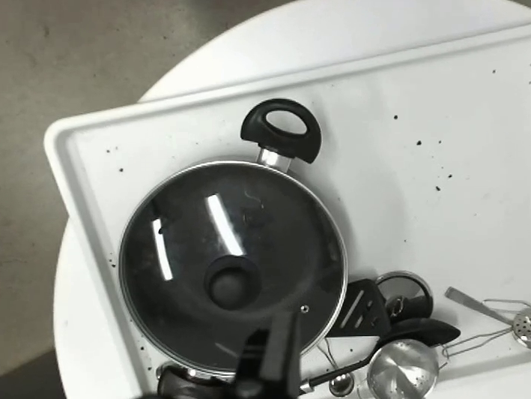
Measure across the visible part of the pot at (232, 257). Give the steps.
Real size ≈ 25.0 cm
Edges: (119, 265), (333, 220)
Apparent size = √((333 - 119)² + (265 - 220)²) = 219 px
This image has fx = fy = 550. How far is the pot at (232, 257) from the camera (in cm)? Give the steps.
Distance = focal length · real size / apparent size = 550 · 25.0 / 219 = 62.8 cm
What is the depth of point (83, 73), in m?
1.347
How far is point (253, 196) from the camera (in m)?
0.626
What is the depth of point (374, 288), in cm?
68.1
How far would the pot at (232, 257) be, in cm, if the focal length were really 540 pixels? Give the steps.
Distance = focal length · real size / apparent size = 540 · 25.0 / 219 = 61.6 cm
